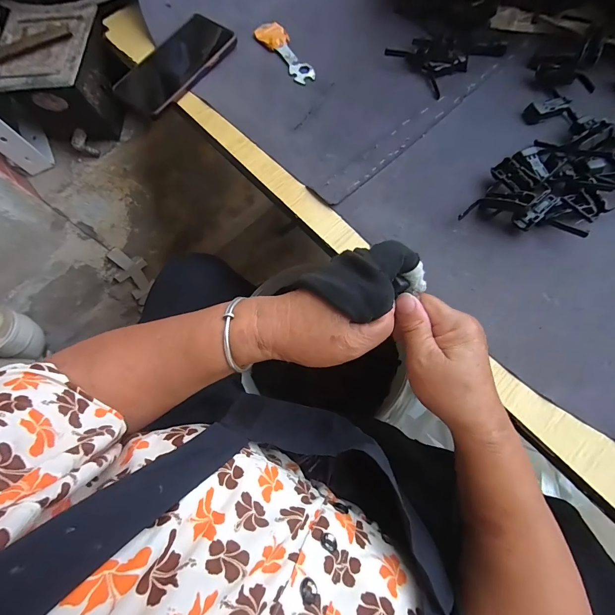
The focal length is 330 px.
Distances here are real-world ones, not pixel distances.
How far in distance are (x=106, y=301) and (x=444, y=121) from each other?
2.445 ft

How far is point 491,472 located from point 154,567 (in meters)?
0.214

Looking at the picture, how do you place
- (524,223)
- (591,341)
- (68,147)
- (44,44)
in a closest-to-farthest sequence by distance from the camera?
(591,341)
(524,223)
(44,44)
(68,147)

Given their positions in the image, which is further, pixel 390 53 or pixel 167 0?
pixel 167 0

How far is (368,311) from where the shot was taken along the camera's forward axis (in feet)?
0.739

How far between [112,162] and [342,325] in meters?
0.531

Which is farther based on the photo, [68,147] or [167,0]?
[68,147]

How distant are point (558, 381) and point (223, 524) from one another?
0.297 m

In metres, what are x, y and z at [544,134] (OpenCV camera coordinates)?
(0.270, -0.196, 0.380)

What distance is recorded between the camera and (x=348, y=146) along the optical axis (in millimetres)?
390

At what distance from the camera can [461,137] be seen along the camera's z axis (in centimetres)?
38.9

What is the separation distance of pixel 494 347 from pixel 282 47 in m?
0.453

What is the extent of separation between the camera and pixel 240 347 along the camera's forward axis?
0.241 m

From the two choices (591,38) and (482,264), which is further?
(591,38)

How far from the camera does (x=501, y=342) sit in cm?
30.8

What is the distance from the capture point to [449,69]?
16.41 inches

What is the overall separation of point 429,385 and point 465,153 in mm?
289

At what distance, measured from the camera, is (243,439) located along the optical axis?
0.863 ft

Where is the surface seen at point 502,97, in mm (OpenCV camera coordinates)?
(235, -253, 404)

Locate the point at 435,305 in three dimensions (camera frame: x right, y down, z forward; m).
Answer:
(0.097, -0.001, 0.252)

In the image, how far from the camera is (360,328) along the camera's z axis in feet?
0.771

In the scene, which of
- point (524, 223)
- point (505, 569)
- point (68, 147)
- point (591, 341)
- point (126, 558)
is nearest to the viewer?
point (126, 558)

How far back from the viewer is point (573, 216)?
0.336 m
